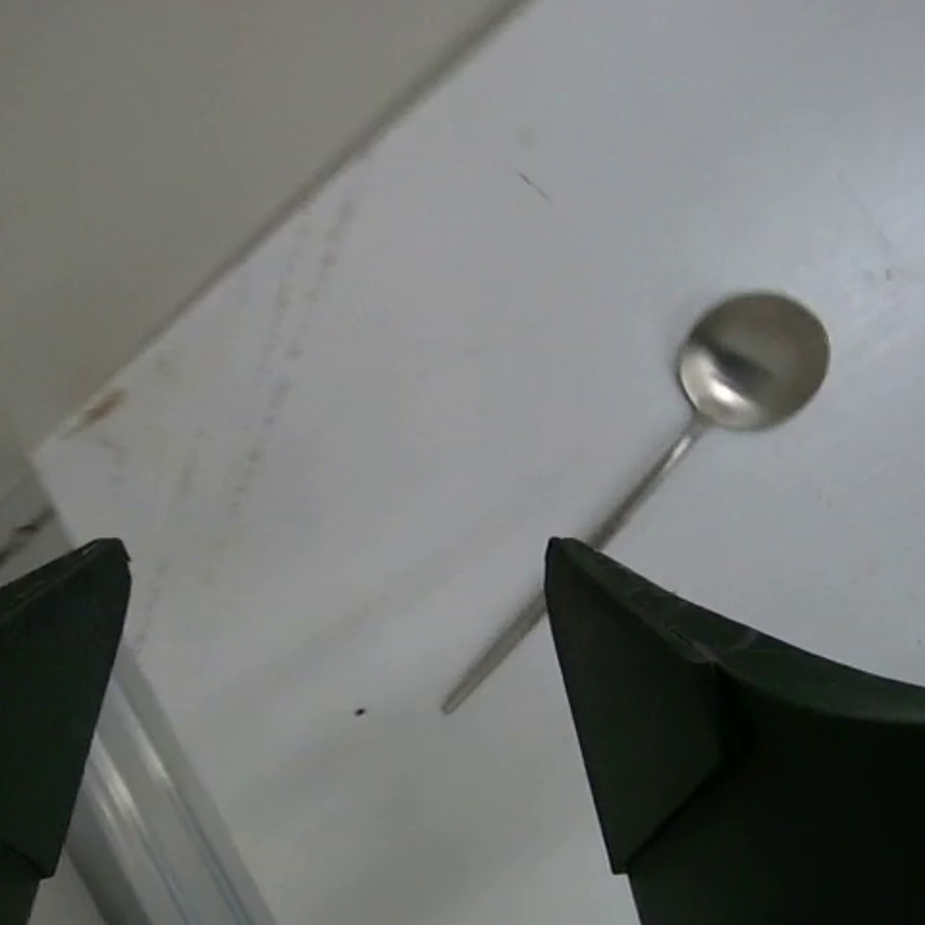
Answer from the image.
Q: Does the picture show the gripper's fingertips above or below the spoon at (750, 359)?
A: below
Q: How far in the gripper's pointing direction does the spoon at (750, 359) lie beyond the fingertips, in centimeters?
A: 13.2 cm
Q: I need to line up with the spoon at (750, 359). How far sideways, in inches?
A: right: 6.1 in
